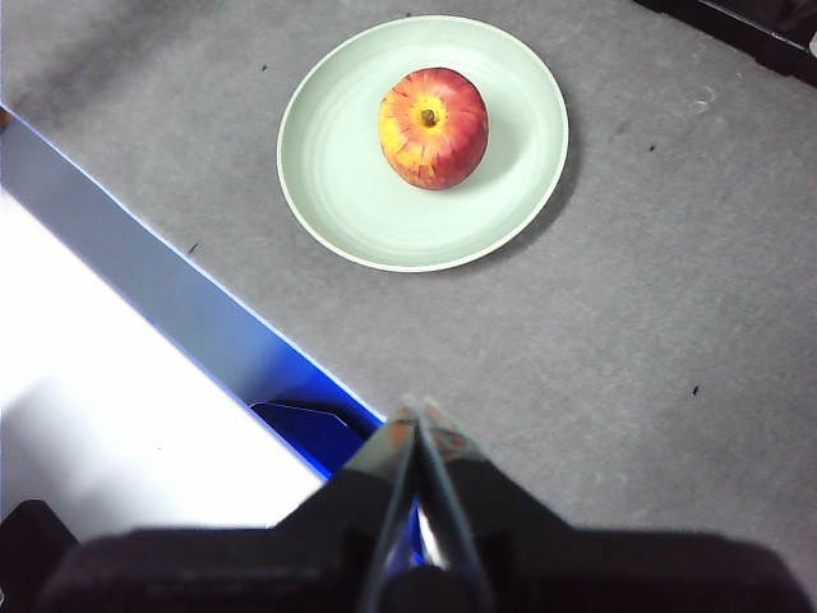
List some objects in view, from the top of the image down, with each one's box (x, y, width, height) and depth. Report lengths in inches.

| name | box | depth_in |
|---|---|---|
| light green plate | [277, 17, 291, 255] | 16.5 |
| red yellow apple | [378, 68, 111, 121] | 13.9 |

